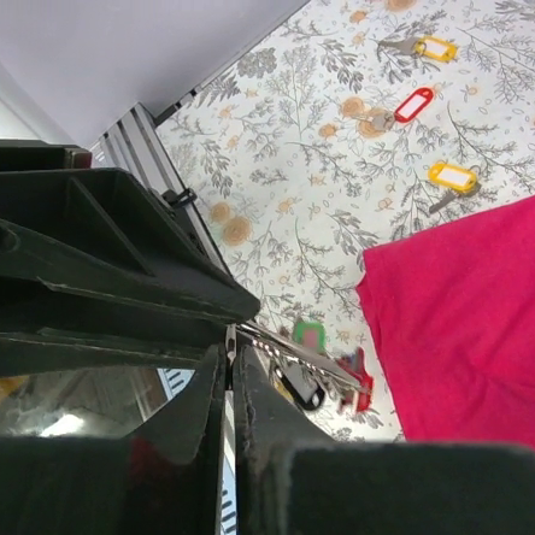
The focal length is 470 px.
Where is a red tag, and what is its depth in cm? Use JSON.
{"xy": [421, 96], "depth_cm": 51.8}
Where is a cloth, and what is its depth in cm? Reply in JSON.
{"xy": [488, 307], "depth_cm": 39.9}
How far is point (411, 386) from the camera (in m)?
0.406
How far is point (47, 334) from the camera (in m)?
0.142
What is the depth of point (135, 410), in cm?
56.0
